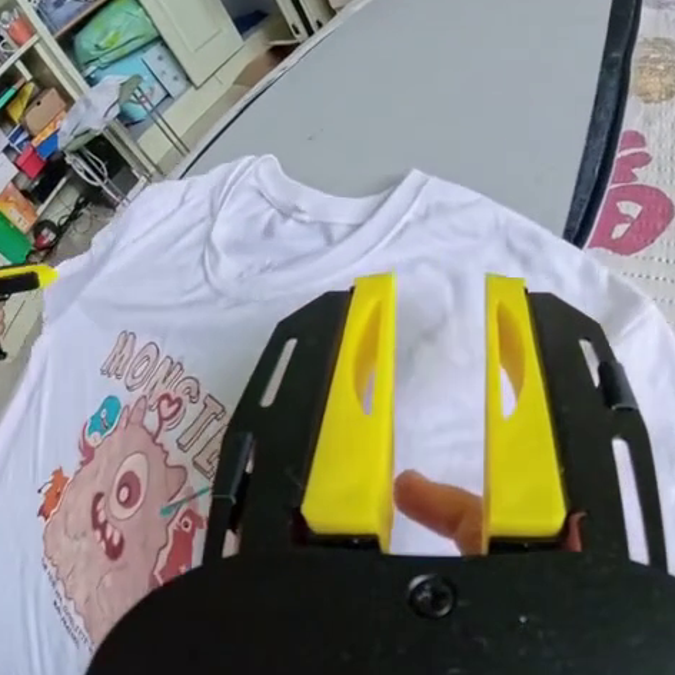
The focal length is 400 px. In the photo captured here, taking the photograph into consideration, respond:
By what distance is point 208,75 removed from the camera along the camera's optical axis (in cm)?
242.4

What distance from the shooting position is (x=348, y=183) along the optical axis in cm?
40.1

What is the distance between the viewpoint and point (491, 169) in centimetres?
32.6

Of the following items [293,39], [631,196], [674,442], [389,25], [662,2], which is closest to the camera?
[674,442]

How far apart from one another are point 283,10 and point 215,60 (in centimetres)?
74.1

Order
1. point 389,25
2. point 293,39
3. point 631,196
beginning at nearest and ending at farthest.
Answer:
1. point 631,196
2. point 389,25
3. point 293,39

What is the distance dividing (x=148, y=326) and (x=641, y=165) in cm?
53.5

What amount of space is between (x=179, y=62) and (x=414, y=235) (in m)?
2.821

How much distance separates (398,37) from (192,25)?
2.473 metres

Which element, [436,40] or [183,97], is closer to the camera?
[436,40]

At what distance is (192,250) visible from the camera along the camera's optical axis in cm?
47.0

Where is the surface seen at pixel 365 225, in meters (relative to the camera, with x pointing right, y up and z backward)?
(0.023, 0.098, -0.345)

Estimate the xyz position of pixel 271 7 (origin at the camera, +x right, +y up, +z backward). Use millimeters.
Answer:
(-678, 2505, -2507)

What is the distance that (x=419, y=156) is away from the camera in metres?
0.376

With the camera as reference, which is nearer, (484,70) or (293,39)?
(484,70)

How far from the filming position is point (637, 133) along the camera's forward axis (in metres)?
0.282

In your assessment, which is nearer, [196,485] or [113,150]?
[196,485]

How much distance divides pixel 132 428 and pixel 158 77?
279.2 centimetres

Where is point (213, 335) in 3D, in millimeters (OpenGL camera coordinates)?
(-118, 1, -380)

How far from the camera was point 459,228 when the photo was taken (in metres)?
0.297

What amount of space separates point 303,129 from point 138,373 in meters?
0.374

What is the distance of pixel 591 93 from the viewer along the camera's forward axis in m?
0.316

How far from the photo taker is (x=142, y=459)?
35.4 centimetres
